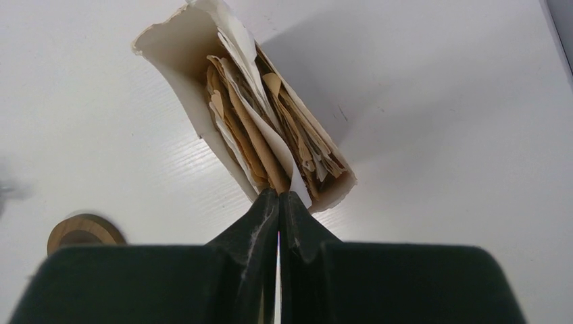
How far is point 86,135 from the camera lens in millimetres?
325

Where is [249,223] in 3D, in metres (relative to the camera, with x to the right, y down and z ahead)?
(-0.012, 0.021, 0.097)

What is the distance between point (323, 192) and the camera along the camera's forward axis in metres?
0.18

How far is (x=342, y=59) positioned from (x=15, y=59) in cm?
35.8

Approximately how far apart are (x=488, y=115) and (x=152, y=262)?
314 millimetres

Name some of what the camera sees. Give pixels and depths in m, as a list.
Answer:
- coffee filter (269,142): 0.157 m
- paper box (176,60): 0.183 m

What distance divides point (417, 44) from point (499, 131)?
0.11 meters

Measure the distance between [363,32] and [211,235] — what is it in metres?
0.26

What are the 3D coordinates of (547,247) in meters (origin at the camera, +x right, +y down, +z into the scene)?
(0.254, 0.084, 0.278)

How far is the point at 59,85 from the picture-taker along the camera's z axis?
0.32 m

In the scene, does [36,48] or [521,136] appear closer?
[521,136]

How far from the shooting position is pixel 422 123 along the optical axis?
275mm

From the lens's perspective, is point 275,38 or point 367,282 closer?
point 367,282

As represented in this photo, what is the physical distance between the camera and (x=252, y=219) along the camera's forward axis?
10.1cm

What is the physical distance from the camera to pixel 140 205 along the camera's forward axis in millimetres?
330

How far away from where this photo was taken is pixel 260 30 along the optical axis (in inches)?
11.07

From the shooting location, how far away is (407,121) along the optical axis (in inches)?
10.88

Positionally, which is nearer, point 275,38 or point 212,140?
point 212,140
